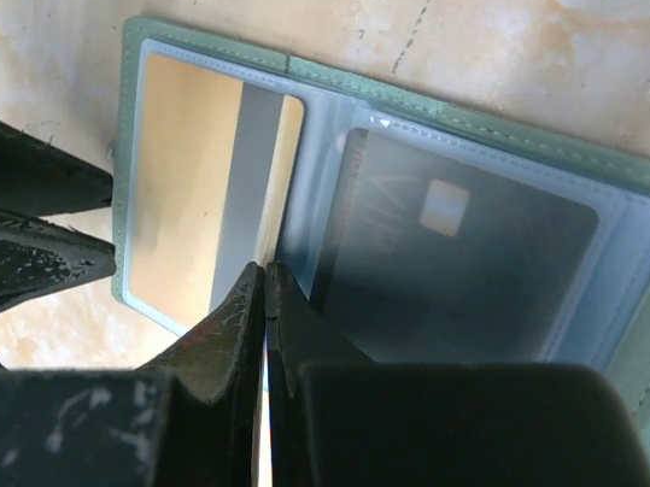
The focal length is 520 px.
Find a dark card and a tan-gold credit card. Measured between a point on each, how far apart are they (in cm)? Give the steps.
Dark card: pixel (454, 251), depth ≈ 11.8 cm
Tan-gold credit card: pixel (216, 138), depth ≈ 14.8 cm
Difference across the image ≈ 6.4 cm
Depth difference = 14.8 − 11.8 = 3.0 cm
Total distance = √(difference across the image² + depth difference²) = √(6.4² + 3.0²) = 7.1 cm
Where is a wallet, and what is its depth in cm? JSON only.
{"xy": [486, 240], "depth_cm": 11.3}
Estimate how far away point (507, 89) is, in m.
0.109
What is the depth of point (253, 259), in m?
0.149
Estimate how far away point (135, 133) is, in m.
0.168
